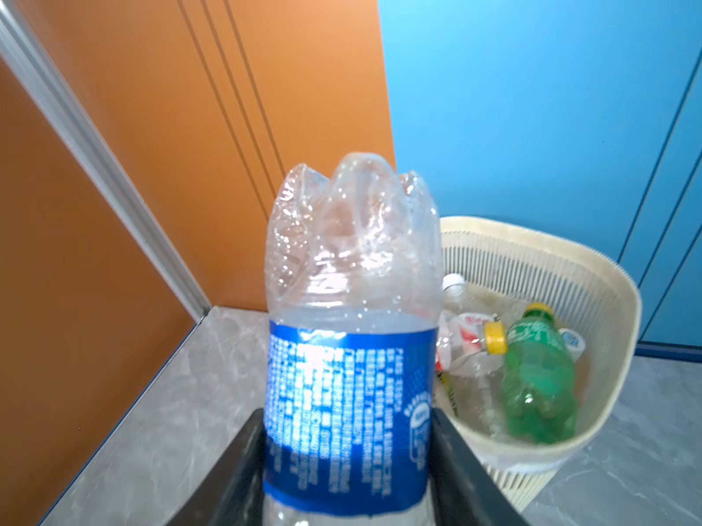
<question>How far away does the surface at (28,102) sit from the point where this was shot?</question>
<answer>Around 20.4 in</answer>
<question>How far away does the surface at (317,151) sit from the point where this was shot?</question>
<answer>Around 19.0 in</answer>
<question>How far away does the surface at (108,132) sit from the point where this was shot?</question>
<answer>Around 23.0 in</answer>
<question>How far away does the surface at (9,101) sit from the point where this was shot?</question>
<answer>Around 19.5 in</answer>
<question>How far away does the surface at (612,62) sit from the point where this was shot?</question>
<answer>Around 12.5 in</answer>
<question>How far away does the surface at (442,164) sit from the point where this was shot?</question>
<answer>Around 17.1 in</answer>
